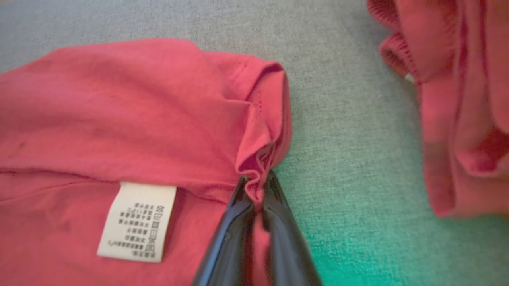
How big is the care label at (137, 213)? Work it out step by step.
Physical size ≈ 3.4 cm
Edges: (128, 260), (144, 184)
Size in pixels = √((144 - 128)² + (260 - 184)²) = 78 px
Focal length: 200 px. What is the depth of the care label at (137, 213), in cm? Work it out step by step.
Depth = focal length × physical size / size in pixels = 200 × 3.4 / 78 = 8.7 cm
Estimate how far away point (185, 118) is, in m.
0.100
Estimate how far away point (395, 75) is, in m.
0.107
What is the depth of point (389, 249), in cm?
8.8
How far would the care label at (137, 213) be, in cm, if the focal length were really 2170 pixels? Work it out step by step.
Depth = focal length × physical size / size in pixels = 2170 × 3.4 / 78 = 94.6 cm
